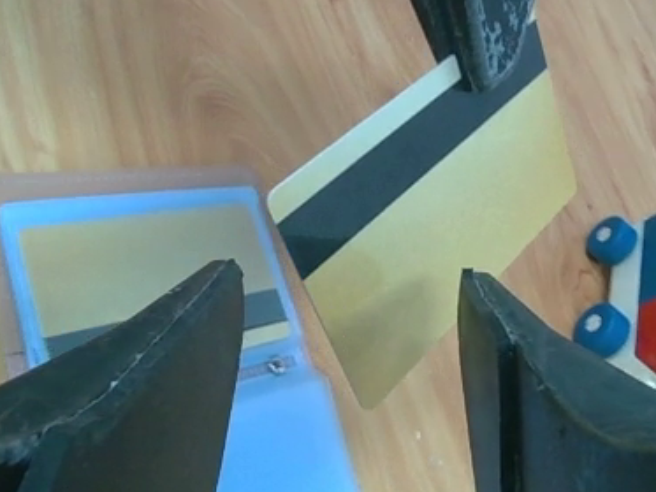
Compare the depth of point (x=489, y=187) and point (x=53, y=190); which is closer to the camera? point (x=489, y=187)
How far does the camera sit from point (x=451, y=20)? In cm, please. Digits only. 14.9
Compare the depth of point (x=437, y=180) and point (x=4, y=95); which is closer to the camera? point (x=437, y=180)
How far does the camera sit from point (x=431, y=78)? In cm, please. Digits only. 15.1
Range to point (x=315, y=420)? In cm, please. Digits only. 27.2
